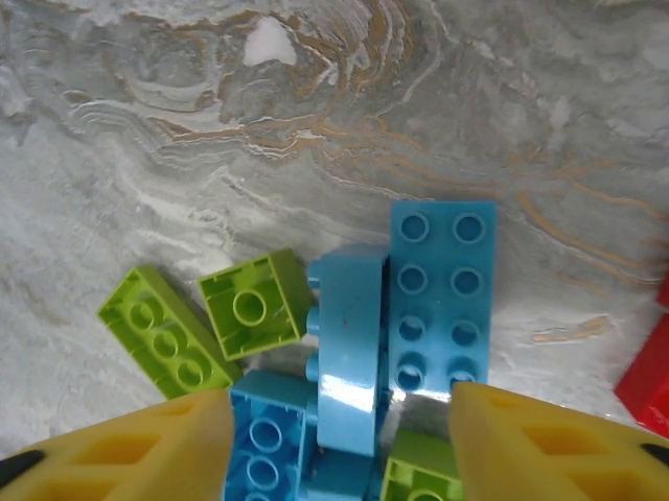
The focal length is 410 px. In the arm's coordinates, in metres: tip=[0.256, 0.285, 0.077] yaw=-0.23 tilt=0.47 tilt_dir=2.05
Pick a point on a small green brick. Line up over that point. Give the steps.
Small green brick: pixel (251, 303)
Where the gripper would land: (372, 358)
Error right in the image ~ -0.048 m
Error up in the image ~ 0.011 m
Image right, in the arm's axes = (cos(yaw), sin(yaw)) = (cos(-0.23), sin(-0.23)) = (0.974, -0.228)
Image up, in the arm's axes = (-sin(yaw), cos(yaw)) = (0.228, 0.974)
Move = error right * image right + error up * image up = -0.048 * (0.974, -0.228) + 0.011 * (0.228, 0.974) = (-0.044, 0.022) m
Target = tip + move = (0.256, 0.285) + (-0.044, 0.022) = (0.212, 0.307) m
Length of the move = sqrt((-0.044)**2 + 0.022**2) = 0.049 m
Lined up to begin with (within 0.02 m)? 0.049 >= 0.02, so no
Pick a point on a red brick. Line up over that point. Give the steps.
Red brick: pixel (648, 381)
Where the gripper would land: (372, 358)
Error right in the image ~ 0.079 m
Error up in the image ~ -0.007 m
Image right, in the arm's axes = (cos(yaw), sin(yaw)) = (cos(-0.23), sin(-0.23)) = (0.974, -0.228)
Image up, in the arm's axes = (-sin(yaw), cos(yaw)) = (0.228, 0.974)
Move = error right * image right + error up * image up = 0.079 * (0.974, -0.228) + (-0.007) * (0.228, 0.974) = (0.075, -0.025) m
Target = tip + move = (0.256, 0.285) + (0.075, -0.025) = (0.331, 0.260) m
Length of the move = sqrt(0.075**2 + (-0.025)**2) = 0.079 m
Lined up to begin with (within 0.02 m)? 0.079 >= 0.02, so no
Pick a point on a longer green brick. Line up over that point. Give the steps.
Longer green brick: pixel (167, 334)
Where the gripper would land: (372, 358)
Error right in the image ~ -0.095 m
Error up in the image ~ -0.006 m (measured in the arm's xy plane; from this camera angle, the point appears above the landing spot)
Image right, in the arm's axes = (cos(yaw), sin(yaw)) = (cos(-0.23), sin(-0.23)) = (0.974, -0.228)
Image up, in the arm's axes = (-sin(yaw), cos(yaw)) = (0.228, 0.974)
Move = error right * image right + error up * image up = -0.095 * (0.974, -0.228) + (-0.006) * (0.228, 0.974) = (-0.094, 0.016) m
Target = tip + move = (0.256, 0.285) + (-0.094, 0.016) = (0.162, 0.301) m
Length of the move = sqrt((-0.094)**2 + 0.016**2) = 0.095 m
Lined up to begin with (within 0.02 m)? 0.095 >= 0.02, so no
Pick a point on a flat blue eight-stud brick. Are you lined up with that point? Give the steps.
Flat blue eight-stud brick: pixel (439, 303)
Where the gripper would land: (372, 358)
Error right in the image ~ 0.019 m
Error up in the image ~ 0.016 m
Image right, in the arm's axes = (cos(yaw), sin(yaw)) = (cos(-0.23), sin(-0.23)) = (0.974, -0.228)
Image up, in the arm's axes = (-sin(yaw), cos(yaw)) = (0.228, 0.974)
Move = error right * image right + error up * image up = 0.019 * (0.974, -0.228) + 0.016 * (0.228, 0.974) = (0.022, 0.011) m
Target = tip + move = (0.256, 0.285) + (0.022, 0.011) = (0.278, 0.296) m
Length of the move = sqrt(0.022**2 + 0.011**2) = 0.025 m
Lined up (within 0.02 m)? 0.025 >= 0.02, so no
